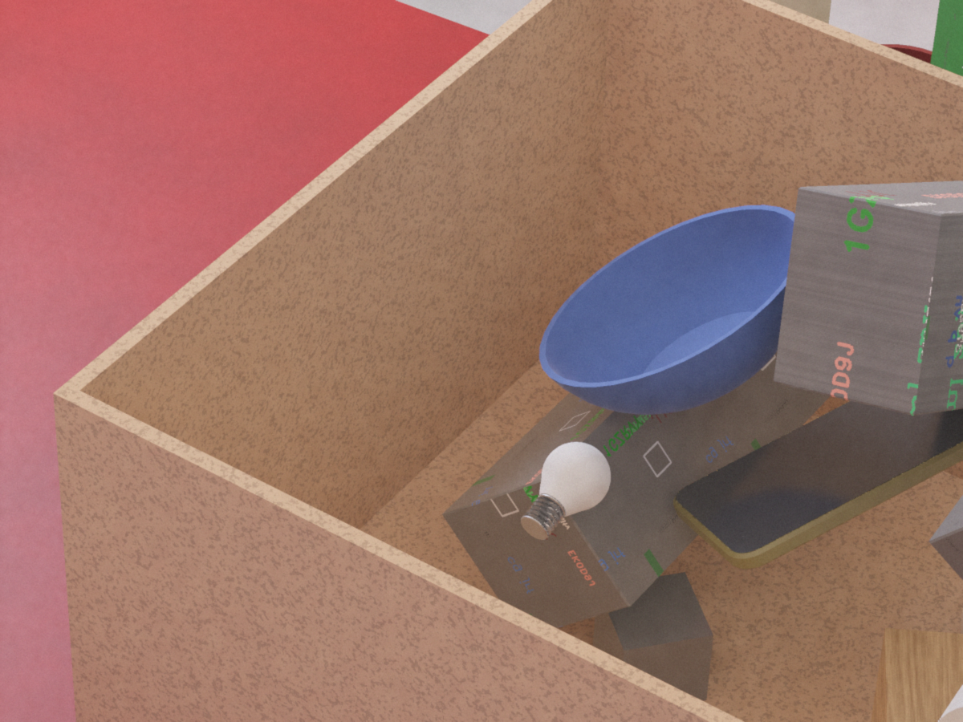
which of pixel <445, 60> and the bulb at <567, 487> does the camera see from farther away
Probably pixel <445, 60>.
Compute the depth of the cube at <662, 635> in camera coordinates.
That's 1.47 m.
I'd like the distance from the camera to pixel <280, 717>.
The camera is 1.34 m from pixel <280, 717>.
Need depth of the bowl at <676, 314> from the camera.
Depth: 1.49 m.
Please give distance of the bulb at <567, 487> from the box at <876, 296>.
About 0.16 m apart.
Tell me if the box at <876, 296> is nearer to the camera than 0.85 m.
no
